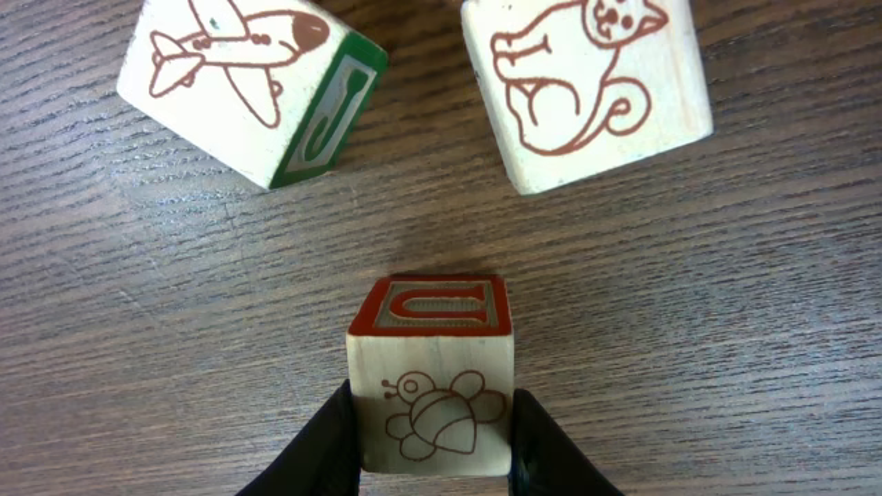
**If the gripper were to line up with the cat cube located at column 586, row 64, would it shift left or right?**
Right.

